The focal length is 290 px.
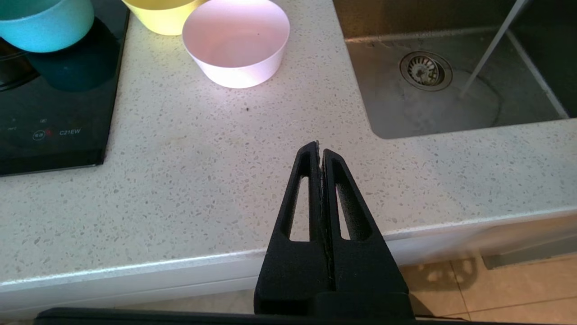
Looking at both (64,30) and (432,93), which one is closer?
(64,30)

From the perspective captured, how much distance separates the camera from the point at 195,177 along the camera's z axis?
300mm

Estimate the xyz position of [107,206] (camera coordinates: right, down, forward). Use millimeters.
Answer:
(-181, 41, 287)

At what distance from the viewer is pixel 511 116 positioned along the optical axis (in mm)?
571

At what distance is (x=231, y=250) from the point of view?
26.8cm

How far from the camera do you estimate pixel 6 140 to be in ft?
1.028

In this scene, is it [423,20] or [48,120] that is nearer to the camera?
[48,120]

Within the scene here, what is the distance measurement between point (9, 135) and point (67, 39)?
133 millimetres

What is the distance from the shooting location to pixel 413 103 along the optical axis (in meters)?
0.565

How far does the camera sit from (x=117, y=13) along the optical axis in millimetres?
407

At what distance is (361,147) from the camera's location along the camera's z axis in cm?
30.6

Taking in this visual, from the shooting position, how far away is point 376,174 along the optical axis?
11.59 inches

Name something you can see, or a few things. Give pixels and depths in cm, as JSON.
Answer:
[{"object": "pink bowl", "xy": [236, 43], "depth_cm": 36.2}]

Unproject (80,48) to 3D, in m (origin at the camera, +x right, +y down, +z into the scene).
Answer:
(-0.274, -0.153, 0.377)

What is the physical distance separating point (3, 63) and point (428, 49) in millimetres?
712

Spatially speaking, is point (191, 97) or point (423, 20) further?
point (423, 20)

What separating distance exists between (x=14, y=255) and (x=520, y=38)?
923 mm

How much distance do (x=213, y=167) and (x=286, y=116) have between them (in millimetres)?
97
